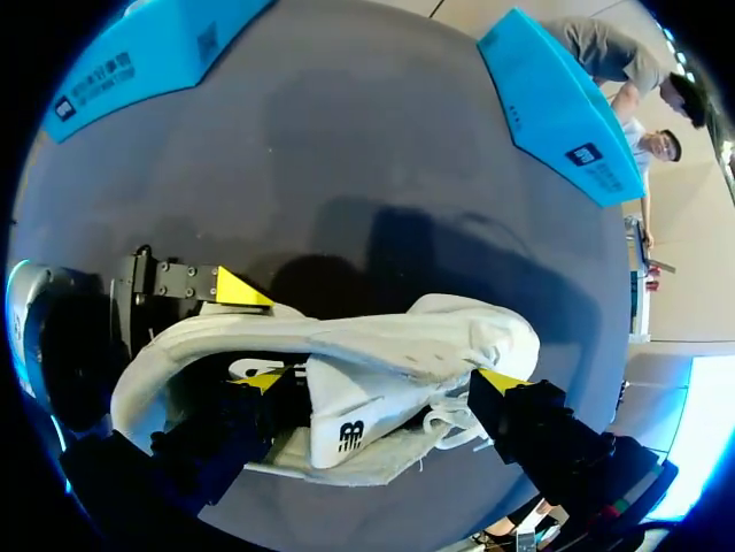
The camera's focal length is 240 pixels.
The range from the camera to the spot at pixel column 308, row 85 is 17.5 cm.
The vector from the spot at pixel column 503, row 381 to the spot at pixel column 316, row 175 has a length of 18.9 cm.
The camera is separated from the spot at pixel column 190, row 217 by 14.1 cm.
